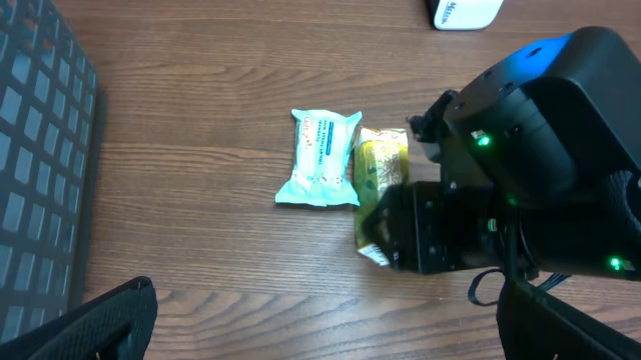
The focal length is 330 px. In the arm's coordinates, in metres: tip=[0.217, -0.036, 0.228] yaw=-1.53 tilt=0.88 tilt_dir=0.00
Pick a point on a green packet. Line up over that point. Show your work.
Green packet: at (382, 159)
Spot straight below the gripper: (305, 317)
Offset right in the picture ≈ 0.072 m
Offset up in the picture ≈ 0.147 m
Picture right, in the arm's axes = (cos(yaw), sin(yaw)) = (cos(-1.53), sin(-1.53)) = (0.041, -0.999)
Picture up, in the arm's axes = (-sin(yaw), cos(yaw)) = (0.999, 0.041)
Move = offset right × picture right + offset up × picture up = 0.072 × (0.041, -0.999) + 0.147 × (0.999, 0.041) = (0.150, -0.066) m
New position = tip + move = (0.217, -0.036) + (0.150, -0.066) = (0.367, -0.102) m
Distance to move = √(0.150² + (-0.066)²) = 0.164 m
Lined up before moving (within 0.02 m)? 0.164 ≥ 0.02, so no
